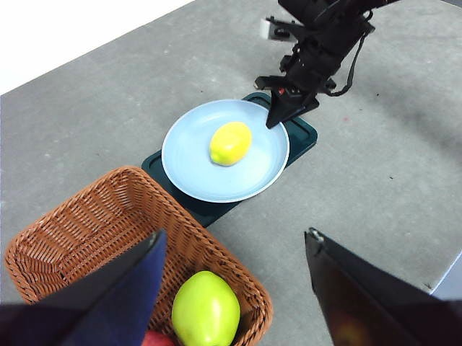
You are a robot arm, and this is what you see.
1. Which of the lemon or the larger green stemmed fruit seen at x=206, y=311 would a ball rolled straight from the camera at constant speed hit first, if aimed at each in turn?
the larger green stemmed fruit
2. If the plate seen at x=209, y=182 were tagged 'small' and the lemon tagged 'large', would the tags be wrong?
yes
